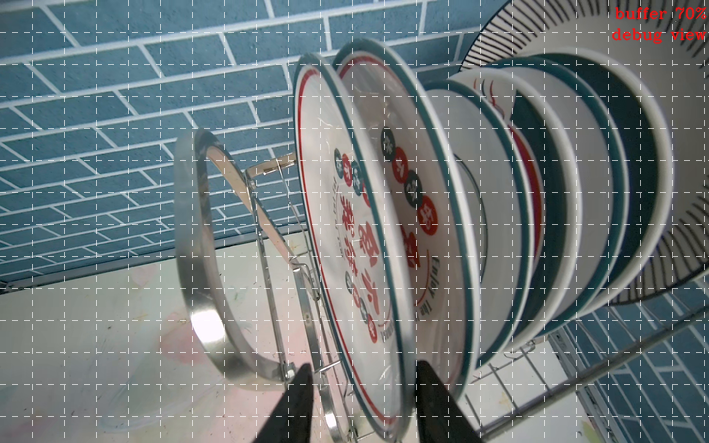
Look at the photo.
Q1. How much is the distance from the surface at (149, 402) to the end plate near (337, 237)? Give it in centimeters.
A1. 52.3 centimetres

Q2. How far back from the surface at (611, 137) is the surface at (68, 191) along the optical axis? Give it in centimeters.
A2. 30.0 centimetres

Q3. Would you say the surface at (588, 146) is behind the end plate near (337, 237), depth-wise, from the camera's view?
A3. no

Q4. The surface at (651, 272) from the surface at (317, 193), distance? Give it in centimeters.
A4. 21.7 centimetres

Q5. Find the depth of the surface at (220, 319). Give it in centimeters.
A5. 10.9 centimetres

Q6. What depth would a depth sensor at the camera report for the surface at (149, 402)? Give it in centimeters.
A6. 44.5 centimetres

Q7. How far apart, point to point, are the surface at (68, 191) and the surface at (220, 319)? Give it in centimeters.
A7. 52.7 centimetres

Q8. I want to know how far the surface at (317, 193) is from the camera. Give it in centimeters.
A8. 20.3 centimetres

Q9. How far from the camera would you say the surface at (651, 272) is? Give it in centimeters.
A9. 14.3 centimetres

